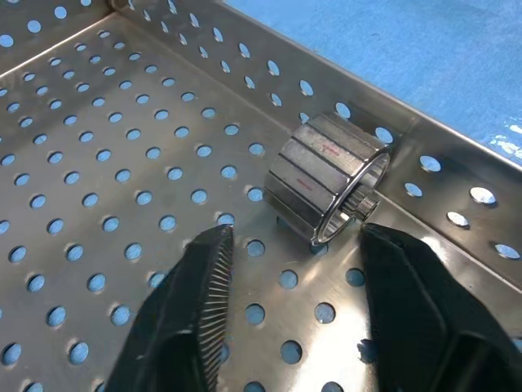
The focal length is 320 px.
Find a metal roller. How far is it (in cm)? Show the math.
Location: (325, 173)
Opposite edges: (290, 226), (364, 132)
Span in pixels = √((364 − 290)² + (226 − 132)²) = 120 px
Real span ≈ 3.4 cm
Distance = focal length × real span / span in pixels = 320 × 3.4 / 120 = 9.1 cm
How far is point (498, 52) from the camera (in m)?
0.141
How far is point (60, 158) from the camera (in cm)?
13.0
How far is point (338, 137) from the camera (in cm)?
8.8
